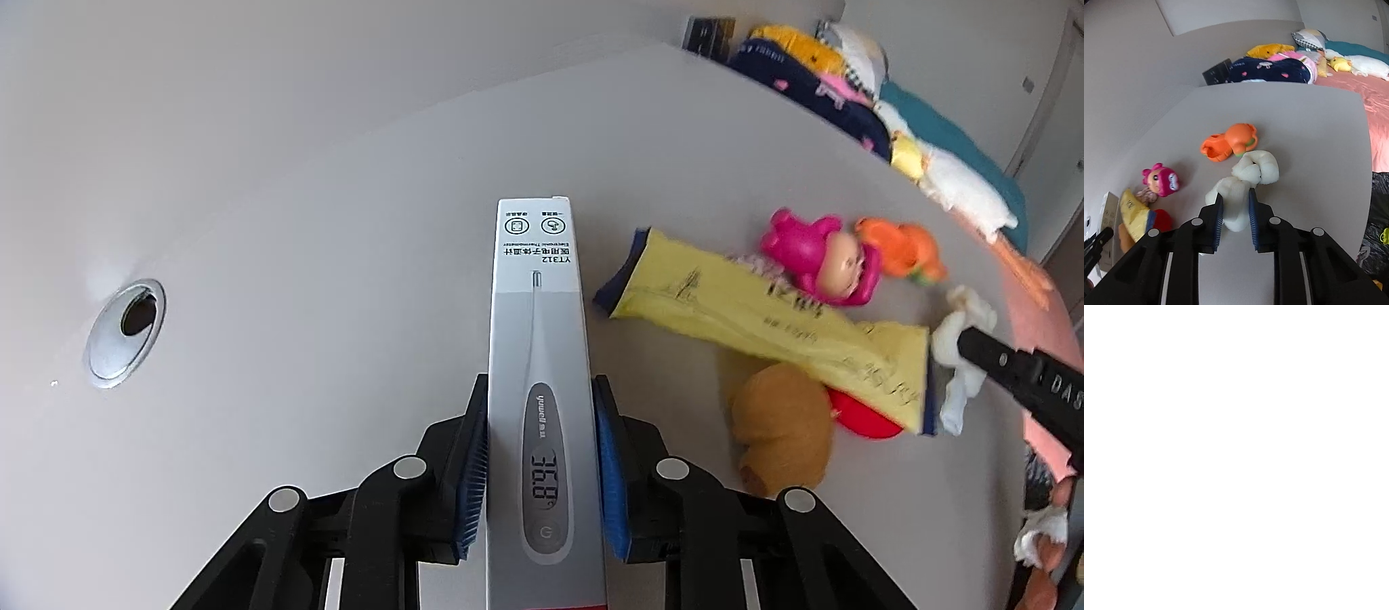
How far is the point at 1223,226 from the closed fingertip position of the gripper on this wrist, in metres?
0.04

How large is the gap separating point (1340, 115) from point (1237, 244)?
22.6cm

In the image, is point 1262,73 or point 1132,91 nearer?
point 1132,91

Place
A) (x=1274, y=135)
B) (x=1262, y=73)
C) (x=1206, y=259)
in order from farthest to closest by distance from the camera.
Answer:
(x=1262, y=73)
(x=1274, y=135)
(x=1206, y=259)

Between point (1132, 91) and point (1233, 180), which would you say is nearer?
point (1233, 180)

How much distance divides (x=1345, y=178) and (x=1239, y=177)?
0.370 ft

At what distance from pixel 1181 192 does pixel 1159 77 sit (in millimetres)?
364

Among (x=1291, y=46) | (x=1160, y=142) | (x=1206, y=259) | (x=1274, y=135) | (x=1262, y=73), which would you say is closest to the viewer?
(x=1206, y=259)

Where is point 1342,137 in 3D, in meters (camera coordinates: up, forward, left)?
(0.021, 0.150, -0.139)

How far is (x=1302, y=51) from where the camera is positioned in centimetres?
109.2

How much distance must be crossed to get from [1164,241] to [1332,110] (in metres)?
0.26

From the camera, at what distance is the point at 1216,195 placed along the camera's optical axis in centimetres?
10.6

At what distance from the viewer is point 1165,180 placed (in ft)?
0.52

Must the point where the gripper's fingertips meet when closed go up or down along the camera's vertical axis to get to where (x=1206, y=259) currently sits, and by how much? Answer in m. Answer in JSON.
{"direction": "down", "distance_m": 0.062}

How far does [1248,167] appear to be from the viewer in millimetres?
118

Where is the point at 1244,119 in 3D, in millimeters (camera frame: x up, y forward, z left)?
(55, 236, -14)

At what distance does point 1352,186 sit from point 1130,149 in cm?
47.8

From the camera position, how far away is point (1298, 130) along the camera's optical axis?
183 millimetres

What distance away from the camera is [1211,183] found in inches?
6.67

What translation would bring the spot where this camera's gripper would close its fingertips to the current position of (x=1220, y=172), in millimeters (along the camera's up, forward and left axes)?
(17, 49, 22)

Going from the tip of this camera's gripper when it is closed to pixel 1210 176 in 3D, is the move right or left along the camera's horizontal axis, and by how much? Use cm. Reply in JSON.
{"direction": "left", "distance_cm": 3.4}

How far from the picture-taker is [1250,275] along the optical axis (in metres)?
0.09

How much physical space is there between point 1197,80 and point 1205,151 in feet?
1.27

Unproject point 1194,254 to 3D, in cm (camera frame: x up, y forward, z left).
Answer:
(-4.6, 5.1, 1.9)

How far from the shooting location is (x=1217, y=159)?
18.4 cm

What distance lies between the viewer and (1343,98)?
19.8cm

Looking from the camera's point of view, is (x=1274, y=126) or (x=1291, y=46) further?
(x=1291, y=46)
